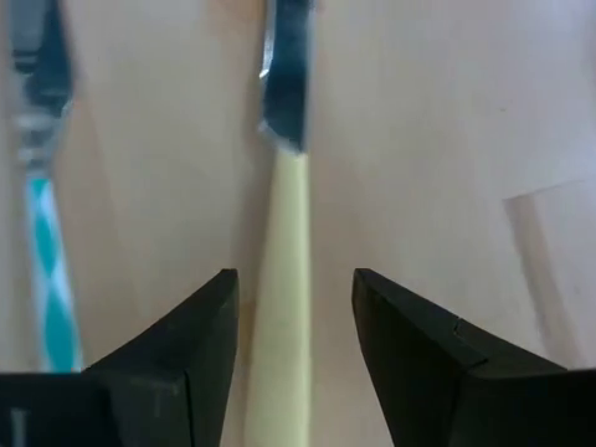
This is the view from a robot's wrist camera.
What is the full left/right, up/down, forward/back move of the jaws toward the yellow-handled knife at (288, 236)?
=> Left 0.3cm; up 0.4cm; forward 2.5cm
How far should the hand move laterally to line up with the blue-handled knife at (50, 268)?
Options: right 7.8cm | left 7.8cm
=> left 7.8cm
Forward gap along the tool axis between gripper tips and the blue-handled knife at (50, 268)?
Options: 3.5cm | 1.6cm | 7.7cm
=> 1.6cm
